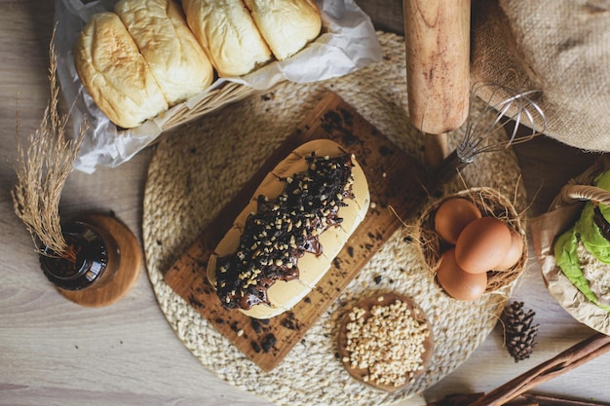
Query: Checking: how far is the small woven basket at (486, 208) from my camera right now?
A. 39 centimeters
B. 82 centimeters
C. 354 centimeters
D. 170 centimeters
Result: B. 82 centimeters
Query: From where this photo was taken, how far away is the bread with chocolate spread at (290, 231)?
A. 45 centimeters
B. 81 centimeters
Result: B. 81 centimeters
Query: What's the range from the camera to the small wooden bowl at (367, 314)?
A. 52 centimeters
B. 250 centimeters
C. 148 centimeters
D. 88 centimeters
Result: D. 88 centimeters
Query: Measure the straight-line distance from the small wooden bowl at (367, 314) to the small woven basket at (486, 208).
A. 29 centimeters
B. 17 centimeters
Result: B. 17 centimeters
